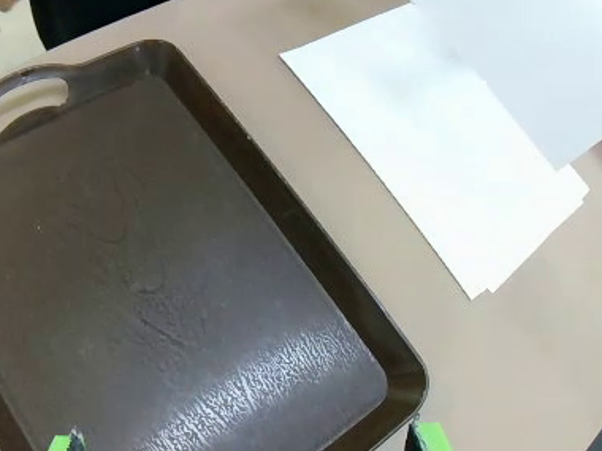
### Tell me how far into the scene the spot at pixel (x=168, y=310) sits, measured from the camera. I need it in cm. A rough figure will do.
around 41cm

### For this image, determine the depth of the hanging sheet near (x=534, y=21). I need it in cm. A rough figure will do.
around 41cm

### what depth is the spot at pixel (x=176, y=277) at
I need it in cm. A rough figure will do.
around 43cm

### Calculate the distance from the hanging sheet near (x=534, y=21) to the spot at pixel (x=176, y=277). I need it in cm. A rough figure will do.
around 35cm

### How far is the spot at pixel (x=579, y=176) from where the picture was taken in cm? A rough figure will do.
around 60cm

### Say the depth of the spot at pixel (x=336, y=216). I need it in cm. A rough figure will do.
around 49cm

